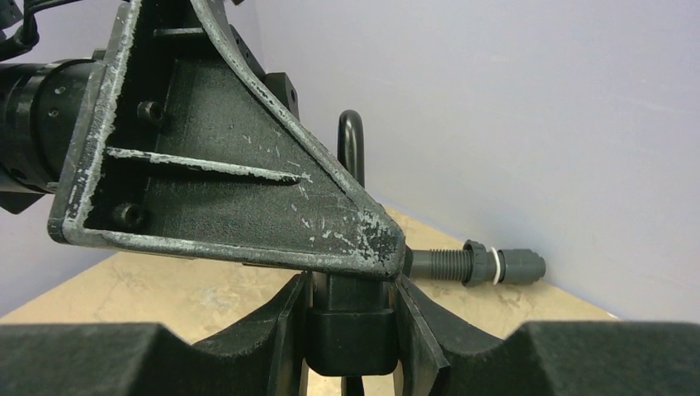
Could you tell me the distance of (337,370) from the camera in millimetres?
99

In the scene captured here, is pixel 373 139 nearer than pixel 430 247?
No

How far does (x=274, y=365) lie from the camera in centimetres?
6.2

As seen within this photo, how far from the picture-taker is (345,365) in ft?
0.326

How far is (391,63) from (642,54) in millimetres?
313

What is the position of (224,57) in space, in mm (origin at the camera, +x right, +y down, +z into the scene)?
(-37, -41, 101)

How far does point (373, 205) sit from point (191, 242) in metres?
0.047

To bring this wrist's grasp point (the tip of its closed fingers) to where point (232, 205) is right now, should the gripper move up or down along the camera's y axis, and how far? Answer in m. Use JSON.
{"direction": "up", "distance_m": 0.035}

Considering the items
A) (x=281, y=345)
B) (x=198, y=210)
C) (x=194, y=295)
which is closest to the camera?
(x=281, y=345)

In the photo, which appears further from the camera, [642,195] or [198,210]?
[642,195]

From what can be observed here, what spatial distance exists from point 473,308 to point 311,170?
0.483m

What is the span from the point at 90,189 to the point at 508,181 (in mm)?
514

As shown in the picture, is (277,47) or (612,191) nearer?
(612,191)

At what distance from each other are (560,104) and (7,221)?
0.786 metres

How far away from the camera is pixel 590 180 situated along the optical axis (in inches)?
17.19

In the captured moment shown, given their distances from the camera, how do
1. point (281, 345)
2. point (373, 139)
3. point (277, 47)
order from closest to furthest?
point (281, 345) < point (373, 139) < point (277, 47)

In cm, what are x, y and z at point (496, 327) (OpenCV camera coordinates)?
(19.2, 17.3, 48.9)

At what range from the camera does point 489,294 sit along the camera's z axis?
53.3 cm

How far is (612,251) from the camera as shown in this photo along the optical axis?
1.507 feet

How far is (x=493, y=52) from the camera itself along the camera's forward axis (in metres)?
0.443

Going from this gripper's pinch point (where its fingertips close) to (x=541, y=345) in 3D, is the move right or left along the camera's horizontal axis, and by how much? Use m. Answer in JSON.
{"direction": "right", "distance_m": 0.019}

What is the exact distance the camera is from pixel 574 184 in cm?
45.4

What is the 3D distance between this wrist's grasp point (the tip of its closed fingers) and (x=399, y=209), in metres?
0.557

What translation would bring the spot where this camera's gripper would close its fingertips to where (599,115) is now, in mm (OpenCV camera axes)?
(276, -134, 252)

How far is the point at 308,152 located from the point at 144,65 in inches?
2.06

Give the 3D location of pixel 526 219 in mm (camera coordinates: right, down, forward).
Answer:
(250, 25, 524)

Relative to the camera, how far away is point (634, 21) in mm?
341
